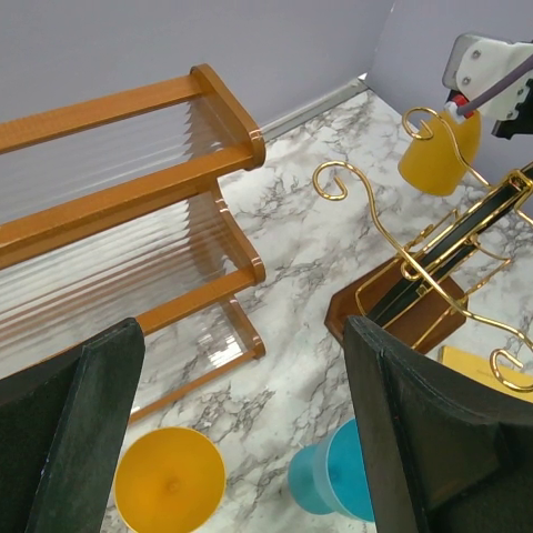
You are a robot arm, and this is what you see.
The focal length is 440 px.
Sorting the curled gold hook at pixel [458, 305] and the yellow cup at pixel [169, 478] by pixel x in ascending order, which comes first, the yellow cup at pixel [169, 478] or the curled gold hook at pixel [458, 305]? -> the yellow cup
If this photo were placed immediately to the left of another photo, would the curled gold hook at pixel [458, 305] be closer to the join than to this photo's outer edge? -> yes
